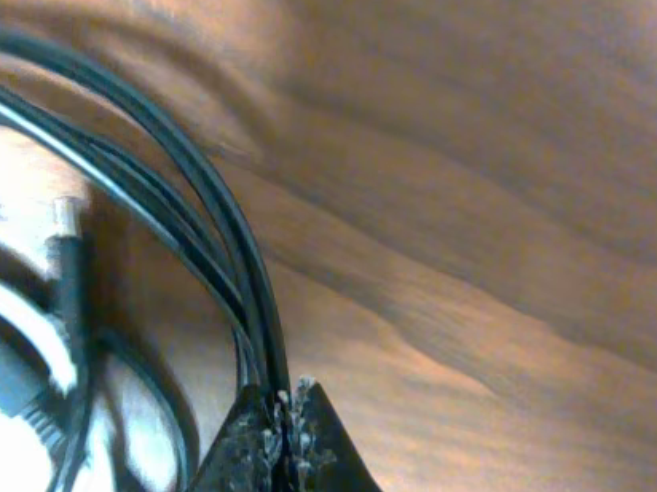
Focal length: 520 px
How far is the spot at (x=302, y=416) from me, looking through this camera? Maybe 7.8cm.
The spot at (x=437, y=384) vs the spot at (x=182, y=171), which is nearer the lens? The spot at (x=182, y=171) is closer.
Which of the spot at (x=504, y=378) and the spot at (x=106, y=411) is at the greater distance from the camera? That would be the spot at (x=504, y=378).
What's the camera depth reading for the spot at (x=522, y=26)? I'd say 12.2cm.
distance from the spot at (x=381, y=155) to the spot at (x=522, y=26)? It comes to 4.4cm.
